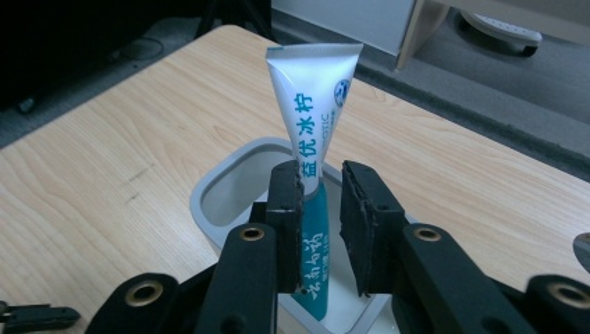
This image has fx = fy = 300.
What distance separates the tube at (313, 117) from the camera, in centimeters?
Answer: From where the picture was taken, the tube at (313, 117) is about 13 cm away.
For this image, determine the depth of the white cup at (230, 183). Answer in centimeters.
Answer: The white cup at (230, 183) is at a depth of 19 cm.
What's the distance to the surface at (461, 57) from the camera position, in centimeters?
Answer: Looking through the camera, the surface at (461, 57) is about 146 cm away.
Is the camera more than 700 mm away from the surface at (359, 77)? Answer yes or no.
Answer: Yes
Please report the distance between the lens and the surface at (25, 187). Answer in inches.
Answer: In this image, the depth of the surface at (25, 187) is roughly 12 in.
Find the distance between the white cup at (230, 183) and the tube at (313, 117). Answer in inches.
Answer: The white cup at (230, 183) and the tube at (313, 117) sit about 4 in from each other.
